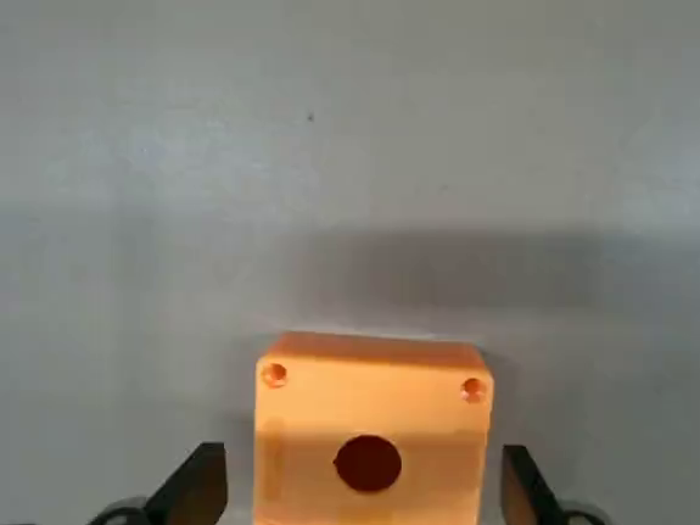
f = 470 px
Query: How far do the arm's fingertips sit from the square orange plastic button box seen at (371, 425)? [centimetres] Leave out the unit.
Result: 1.0
